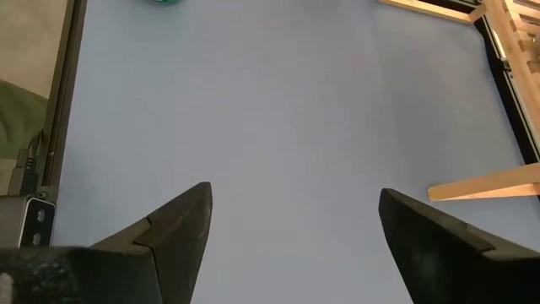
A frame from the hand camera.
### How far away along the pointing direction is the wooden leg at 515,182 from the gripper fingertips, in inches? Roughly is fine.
Something like 7 inches.

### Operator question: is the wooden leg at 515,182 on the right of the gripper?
yes

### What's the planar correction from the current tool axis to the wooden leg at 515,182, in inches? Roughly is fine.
It's 10 inches right and 3 inches down in the gripper's frame.

